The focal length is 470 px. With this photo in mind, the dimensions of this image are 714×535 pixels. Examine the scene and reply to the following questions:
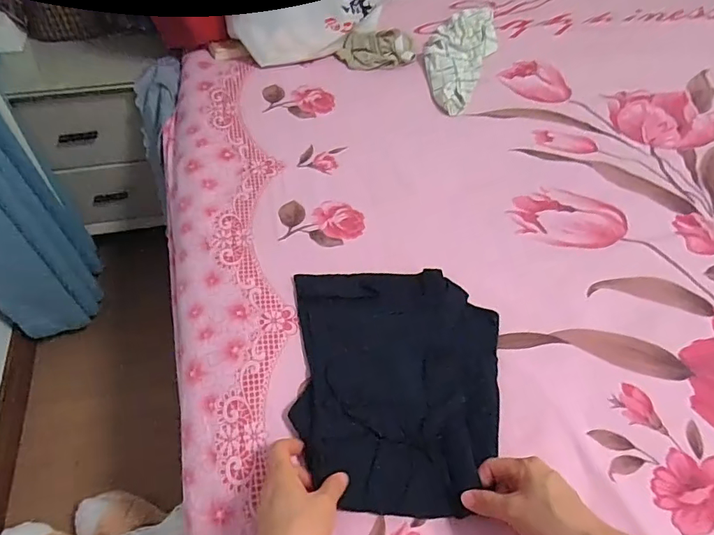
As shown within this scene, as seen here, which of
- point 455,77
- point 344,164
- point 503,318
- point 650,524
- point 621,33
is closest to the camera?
point 650,524

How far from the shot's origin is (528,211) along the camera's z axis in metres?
0.751

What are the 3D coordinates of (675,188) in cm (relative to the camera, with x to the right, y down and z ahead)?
(53.8, -13.4, 79.7)

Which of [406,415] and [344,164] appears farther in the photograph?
[344,164]

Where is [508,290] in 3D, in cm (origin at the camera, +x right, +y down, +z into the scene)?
(21.6, 3.3, 67.0)

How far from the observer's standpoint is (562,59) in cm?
98.0

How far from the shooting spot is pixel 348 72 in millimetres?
918

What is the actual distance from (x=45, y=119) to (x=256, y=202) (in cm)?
54.7

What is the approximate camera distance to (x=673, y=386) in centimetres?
59.5

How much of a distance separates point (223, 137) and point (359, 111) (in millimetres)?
246

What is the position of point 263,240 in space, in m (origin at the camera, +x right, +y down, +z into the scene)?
(-0.136, -0.039, 0.683)

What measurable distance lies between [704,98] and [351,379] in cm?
89.7

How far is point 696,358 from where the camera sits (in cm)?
61.7

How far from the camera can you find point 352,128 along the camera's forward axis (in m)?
0.835

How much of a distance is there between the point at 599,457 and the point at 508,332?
0.176 m

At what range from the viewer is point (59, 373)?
1117 mm

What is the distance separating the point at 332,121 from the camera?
0.840m

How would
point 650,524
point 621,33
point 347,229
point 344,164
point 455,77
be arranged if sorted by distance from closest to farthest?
point 650,524
point 347,229
point 344,164
point 455,77
point 621,33

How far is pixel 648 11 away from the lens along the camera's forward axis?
3.521 feet

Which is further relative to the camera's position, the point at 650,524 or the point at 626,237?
the point at 626,237

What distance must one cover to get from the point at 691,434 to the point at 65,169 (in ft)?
3.910

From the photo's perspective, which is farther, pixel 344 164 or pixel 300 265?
pixel 344 164

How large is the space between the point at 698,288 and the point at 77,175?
119.2 centimetres
